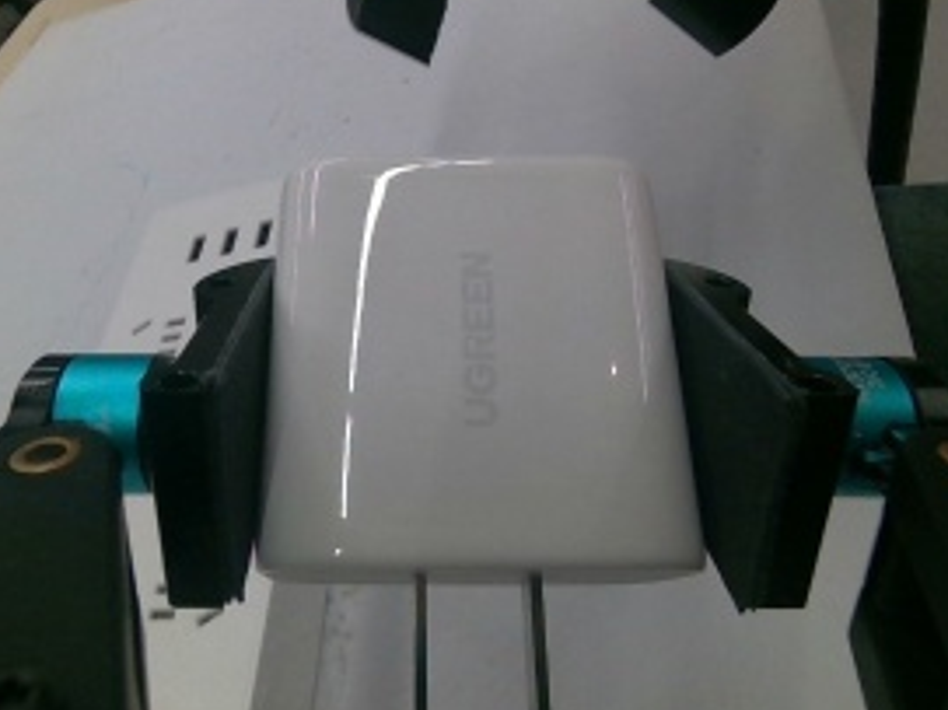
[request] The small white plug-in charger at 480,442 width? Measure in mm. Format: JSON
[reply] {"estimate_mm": 47}
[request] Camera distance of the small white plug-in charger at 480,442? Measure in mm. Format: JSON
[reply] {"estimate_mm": 86}
